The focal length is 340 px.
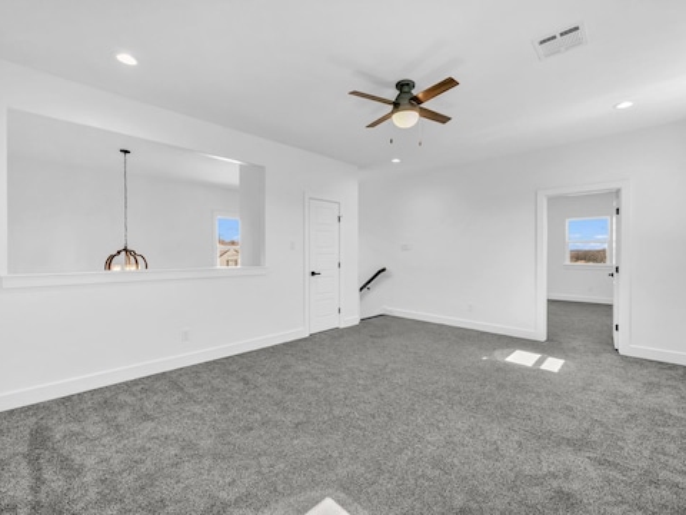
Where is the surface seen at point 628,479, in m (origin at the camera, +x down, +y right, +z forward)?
(1.21, 1.56, 1.79)

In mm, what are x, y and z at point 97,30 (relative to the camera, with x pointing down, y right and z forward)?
(-1509, -1620, 2351)

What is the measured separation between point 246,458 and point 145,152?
4.61 metres

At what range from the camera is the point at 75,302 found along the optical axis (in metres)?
3.15

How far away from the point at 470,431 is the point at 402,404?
595mm

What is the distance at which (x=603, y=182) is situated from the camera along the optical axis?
4057 millimetres

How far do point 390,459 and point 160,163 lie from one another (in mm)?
5682

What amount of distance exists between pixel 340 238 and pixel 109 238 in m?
4.43

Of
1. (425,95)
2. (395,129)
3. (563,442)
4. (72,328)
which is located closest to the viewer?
(563,442)

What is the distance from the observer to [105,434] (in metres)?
2.40

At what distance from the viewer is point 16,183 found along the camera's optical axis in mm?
5712

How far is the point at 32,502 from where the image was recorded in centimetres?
177

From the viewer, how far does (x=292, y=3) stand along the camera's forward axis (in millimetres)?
2019

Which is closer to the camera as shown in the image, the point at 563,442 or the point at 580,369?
the point at 563,442

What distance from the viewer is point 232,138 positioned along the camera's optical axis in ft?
13.6

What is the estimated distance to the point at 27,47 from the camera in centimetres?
260

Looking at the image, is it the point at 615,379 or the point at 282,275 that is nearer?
the point at 615,379

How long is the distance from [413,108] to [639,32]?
4.94ft

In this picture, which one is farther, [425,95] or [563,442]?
[425,95]

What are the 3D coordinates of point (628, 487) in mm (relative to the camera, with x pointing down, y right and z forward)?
(1212, 1514, 1737)

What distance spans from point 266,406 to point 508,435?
179 cm

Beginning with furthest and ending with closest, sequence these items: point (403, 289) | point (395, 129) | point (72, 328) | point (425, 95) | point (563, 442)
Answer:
point (403, 289)
point (395, 129)
point (72, 328)
point (425, 95)
point (563, 442)

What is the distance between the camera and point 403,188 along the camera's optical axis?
6.40m
